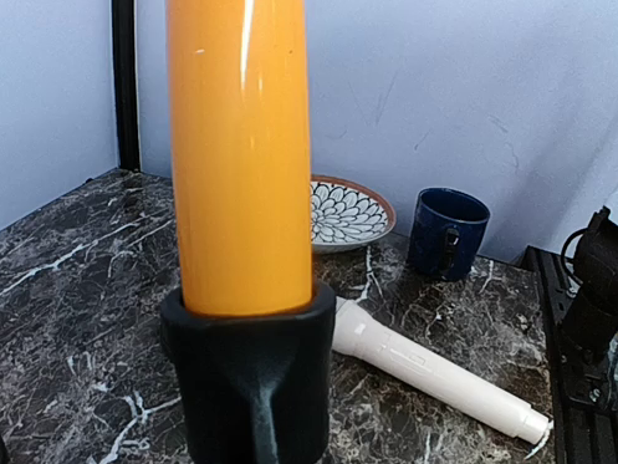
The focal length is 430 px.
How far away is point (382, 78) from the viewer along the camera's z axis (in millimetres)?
579

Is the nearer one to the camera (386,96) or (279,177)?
(279,177)

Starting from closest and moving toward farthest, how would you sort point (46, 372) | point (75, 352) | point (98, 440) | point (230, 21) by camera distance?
1. point (230, 21)
2. point (98, 440)
3. point (46, 372)
4. point (75, 352)

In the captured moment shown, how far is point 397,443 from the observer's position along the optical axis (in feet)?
0.969

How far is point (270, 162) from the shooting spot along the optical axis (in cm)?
8.7

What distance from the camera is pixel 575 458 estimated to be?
0.279 meters

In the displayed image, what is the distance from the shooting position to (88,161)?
2.234 ft

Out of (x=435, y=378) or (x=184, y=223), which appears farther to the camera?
(x=435, y=378)

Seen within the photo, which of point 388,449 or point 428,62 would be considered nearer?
point 388,449

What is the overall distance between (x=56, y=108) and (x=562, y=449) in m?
0.786

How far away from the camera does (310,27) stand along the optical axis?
22.79 inches

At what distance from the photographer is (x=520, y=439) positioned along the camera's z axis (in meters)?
0.300

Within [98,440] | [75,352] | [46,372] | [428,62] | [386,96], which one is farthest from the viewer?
[386,96]

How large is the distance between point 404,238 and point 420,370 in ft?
0.908

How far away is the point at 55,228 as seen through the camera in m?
0.514

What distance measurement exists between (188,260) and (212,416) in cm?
3.5

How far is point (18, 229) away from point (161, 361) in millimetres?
339

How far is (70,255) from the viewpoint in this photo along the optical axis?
461mm

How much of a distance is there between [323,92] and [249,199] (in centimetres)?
56.9

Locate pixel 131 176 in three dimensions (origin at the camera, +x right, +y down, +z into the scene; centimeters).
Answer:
(-30.2, -9.9, 68.4)

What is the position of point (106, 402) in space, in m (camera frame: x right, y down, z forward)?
(-0.159, 0.135, 0.293)

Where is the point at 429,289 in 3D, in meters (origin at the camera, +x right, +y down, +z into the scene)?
(0.141, 0.065, 0.482)

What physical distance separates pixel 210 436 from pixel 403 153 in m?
0.576
